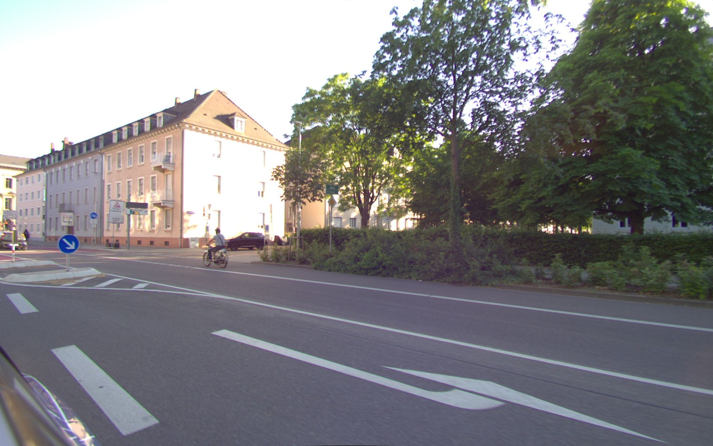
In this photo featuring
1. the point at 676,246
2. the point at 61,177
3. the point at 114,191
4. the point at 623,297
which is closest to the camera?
the point at 623,297

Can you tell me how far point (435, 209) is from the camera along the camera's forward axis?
22.9 m

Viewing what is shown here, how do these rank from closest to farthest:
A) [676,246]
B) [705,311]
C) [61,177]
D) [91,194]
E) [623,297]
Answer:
[705,311] → [623,297] → [676,246] → [91,194] → [61,177]

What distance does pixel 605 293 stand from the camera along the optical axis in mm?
9175

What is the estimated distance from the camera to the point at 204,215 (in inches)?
1391

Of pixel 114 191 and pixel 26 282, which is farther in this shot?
pixel 114 191

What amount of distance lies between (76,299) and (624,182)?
17977mm

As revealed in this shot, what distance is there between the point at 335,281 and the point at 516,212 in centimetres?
1099

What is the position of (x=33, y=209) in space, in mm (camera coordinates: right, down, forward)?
(-53538, -1937, 62398)

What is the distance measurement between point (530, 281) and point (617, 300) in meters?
2.44

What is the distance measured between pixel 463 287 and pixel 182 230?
1173 inches

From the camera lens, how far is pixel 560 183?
1612 cm

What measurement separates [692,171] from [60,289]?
72.7 feet

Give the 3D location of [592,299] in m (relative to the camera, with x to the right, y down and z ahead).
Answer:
(5.73, 1.79, 8.80)

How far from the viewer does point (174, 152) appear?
35.2 meters

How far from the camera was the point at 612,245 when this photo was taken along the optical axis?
14152mm

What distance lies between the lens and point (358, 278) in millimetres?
12687

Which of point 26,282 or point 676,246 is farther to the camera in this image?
point 676,246

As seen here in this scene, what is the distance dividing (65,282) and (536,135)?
1561 centimetres

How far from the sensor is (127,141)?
1576 inches

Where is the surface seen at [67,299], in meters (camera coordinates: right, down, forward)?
(-6.15, 1.65, 8.04)

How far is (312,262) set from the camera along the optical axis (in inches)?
641

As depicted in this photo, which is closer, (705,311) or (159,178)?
(705,311)
